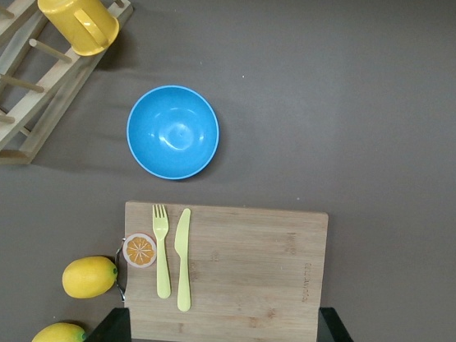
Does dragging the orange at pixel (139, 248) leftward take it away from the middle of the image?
yes
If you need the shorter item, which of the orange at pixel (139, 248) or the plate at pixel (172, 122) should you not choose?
the plate
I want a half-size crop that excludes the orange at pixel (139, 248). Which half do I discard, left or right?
left
